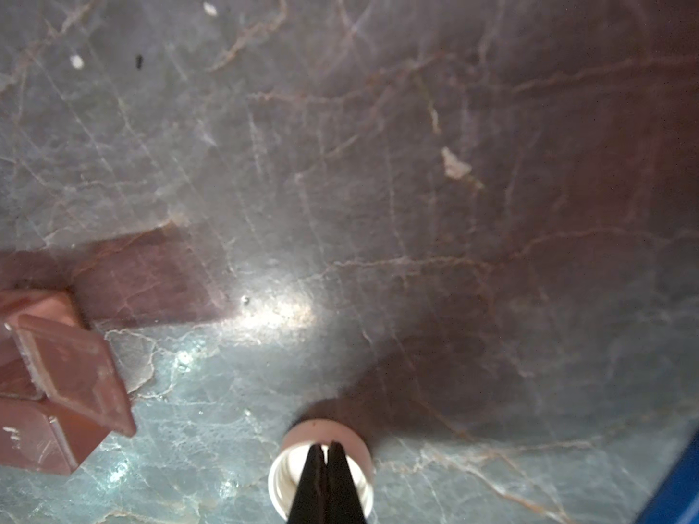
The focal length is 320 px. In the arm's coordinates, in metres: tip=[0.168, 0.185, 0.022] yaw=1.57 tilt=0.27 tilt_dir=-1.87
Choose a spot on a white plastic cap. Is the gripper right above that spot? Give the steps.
White plastic cap: at (357, 449)
Spot straight below the gripper: (327, 431)
Error right in the image ≈ 0.010 m
Error up in the image ≈ -0.002 m
Image right, in the arm's axes = (cos(yaw), sin(yaw)) = (cos(1.57), sin(1.57)) = (0.001, 1.000)
Image up, in the arm's axes = (-sin(yaw), cos(yaw)) = (-1.000, 0.001)
Move = error right * image right + error up * image up = 0.010 * (0.001, 1.000) + (-0.002) * (-1.000, 0.001) = (0.002, 0.010) m
Target = tip + move = (0.168, 0.185) + (0.002, 0.010) = (0.170, 0.195) m
Length of the move = sqrt(0.002^2 + 0.010^2) = 0.010 m
Lined up (within 0.02 m)? 0.010 < 0.02, so yes
